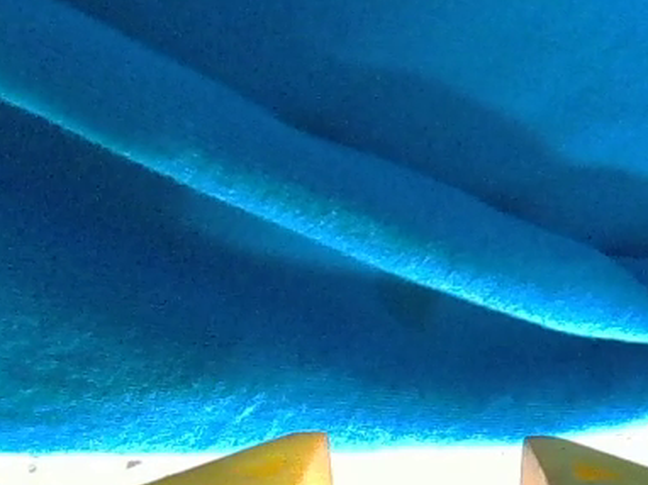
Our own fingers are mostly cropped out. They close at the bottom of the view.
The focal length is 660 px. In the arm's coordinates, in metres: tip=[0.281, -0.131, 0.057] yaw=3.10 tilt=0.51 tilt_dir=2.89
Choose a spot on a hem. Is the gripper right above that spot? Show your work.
Hem: pixel (297, 399)
Going straight down, the gripper lands at: (314, 299)
Offset right in the image ~ -0.007 m
Offset up in the image ~ -0.017 m
Image right, in the arm's axes = (cos(yaw), sin(yaw)) = (cos(3.10), sin(3.10)) = (-0.999, 0.042)
Image up, in the arm's axes = (-sin(yaw), cos(yaw)) = (-0.042, -0.999)
Move = offset right * image right + offset up * image up = -0.007 * (-0.999, 0.042) + (-0.017) * (-0.042, -0.999) = (0.008, 0.017) m
Target = tip + move = (0.281, -0.131) + (0.008, 0.017) = (0.289, -0.114) m
Length of the move = sqrt(0.008**2 + 0.017**2) = 0.019 m
Lined up (within 0.02 m)? 0.019 < 0.02, so yes
